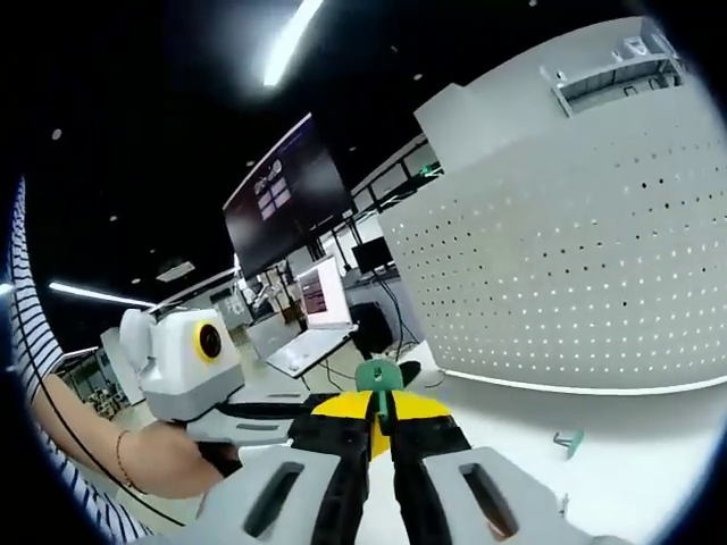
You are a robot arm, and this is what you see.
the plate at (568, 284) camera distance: 0.230 meters.
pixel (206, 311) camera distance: 0.131 meters.
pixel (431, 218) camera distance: 0.369 meters.
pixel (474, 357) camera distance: 0.412 meters.
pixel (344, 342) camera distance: 0.694 meters.
